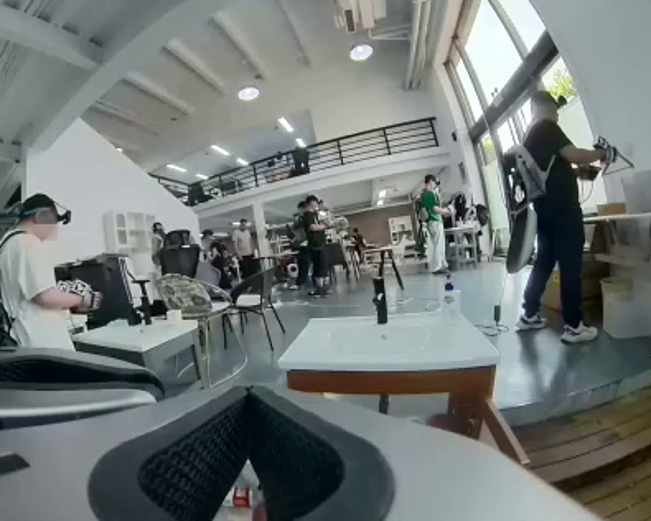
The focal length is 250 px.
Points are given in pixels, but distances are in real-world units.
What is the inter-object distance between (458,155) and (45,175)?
7.123 meters

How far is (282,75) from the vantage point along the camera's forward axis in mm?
5637

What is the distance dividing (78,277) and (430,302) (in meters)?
3.967

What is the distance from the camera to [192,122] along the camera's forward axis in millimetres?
5505

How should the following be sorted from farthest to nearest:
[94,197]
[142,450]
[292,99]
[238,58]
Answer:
1. [292,99]
2. [238,58]
3. [94,197]
4. [142,450]

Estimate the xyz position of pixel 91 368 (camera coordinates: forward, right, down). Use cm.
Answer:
(8.4, -11.6, 5.7)

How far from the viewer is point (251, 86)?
517.1 centimetres

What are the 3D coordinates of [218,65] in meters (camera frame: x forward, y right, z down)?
(4.475, -2.133, -4.515)

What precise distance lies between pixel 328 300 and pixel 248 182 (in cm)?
452.8

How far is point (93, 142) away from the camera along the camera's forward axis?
2.631 meters

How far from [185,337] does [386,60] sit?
735.2cm

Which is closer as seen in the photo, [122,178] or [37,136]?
[37,136]

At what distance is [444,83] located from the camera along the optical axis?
15.664 ft

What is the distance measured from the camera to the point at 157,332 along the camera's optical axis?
3.507ft

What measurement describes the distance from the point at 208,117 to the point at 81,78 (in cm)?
516.2

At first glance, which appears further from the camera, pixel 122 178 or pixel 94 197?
pixel 122 178

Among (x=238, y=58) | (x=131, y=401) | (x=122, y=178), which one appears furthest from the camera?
(x=238, y=58)

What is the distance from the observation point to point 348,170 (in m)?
6.151

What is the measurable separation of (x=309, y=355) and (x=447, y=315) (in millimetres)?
502

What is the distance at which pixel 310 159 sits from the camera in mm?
6302

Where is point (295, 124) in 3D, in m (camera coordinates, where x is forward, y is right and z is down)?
(6.187, -0.636, -3.604)

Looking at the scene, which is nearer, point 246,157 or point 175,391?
point 175,391

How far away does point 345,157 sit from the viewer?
614.1cm
